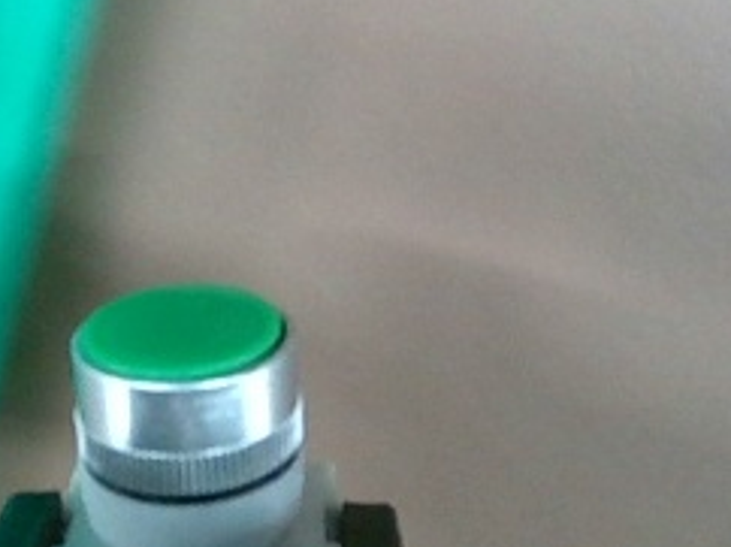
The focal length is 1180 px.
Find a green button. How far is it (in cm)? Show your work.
Position in the image: (173, 336)
Opposite edges: (77, 335), (282, 335)
Apparent size = 282 - 77 = 205 px
Physical size: about 2.5 cm
Distance = focal length * physical size / apparent size = 1180 * 2.5 / 205 = 14.4 cm
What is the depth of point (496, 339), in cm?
23.5
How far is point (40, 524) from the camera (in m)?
0.150
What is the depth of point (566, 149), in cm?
22.5
